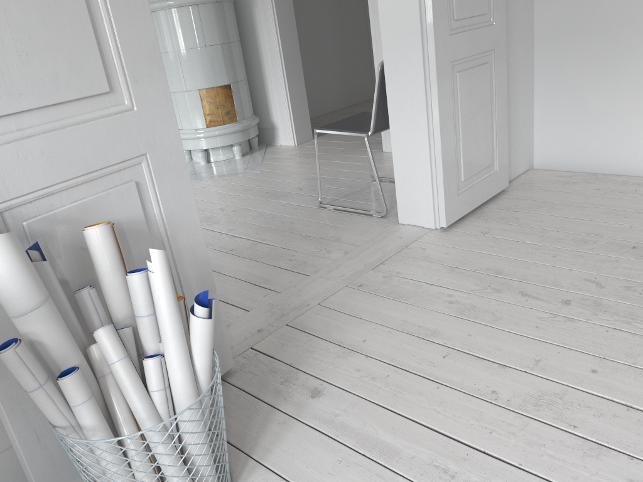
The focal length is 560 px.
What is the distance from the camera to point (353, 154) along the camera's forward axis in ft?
14.4

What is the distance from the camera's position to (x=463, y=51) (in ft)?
8.32

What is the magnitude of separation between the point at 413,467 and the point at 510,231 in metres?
1.51

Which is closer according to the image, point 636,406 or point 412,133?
point 636,406

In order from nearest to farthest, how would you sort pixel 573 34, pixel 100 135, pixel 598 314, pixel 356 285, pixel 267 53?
pixel 100 135, pixel 598 314, pixel 356 285, pixel 573 34, pixel 267 53

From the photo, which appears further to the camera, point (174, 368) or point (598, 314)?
point (598, 314)

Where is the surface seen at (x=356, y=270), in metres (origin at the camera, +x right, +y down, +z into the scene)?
(0.15, 0.14, 2.42)

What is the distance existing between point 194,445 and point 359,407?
51 centimetres

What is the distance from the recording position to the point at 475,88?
266 cm

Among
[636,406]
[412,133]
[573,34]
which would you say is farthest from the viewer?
[573,34]

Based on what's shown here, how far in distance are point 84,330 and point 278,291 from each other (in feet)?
3.48

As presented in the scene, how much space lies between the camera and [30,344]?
1136 mm

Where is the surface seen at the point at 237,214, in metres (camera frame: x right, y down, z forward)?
(-0.51, -0.15, 3.38)

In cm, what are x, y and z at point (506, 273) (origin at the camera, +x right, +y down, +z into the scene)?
(73, 14, 220)

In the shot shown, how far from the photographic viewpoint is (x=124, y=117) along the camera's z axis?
139cm

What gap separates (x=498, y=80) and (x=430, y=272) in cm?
116

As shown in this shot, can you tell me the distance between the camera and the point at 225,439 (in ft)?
4.33

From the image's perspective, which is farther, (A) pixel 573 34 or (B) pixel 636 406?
(A) pixel 573 34

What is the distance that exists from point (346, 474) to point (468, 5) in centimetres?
207

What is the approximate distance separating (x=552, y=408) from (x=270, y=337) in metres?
0.96

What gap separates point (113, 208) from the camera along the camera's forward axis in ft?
4.57

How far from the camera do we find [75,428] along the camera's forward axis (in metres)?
1.15

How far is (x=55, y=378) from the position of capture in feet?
3.83
